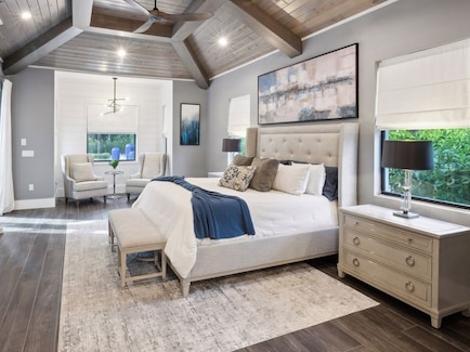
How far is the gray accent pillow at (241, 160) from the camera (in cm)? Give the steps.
Edges: (232, 158), (252, 162)
True span ≈ 30.2 cm
Apparent span = √((252 − 232)² + (162 − 158)²) = 20 px
Focal length ≈ 300 px
Depth = focal length × true span / apparent span = 300 × 30.2 / 20 = 453.0 cm
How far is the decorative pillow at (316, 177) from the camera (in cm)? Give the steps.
Edges: (319, 164), (314, 195)
True span ≈ 39.0 cm
Apparent span = √((319 − 314)² + (195 − 164)²) = 31 px
Depth = focal length × true span / apparent span = 300 × 39.0 / 31 = 377.4 cm
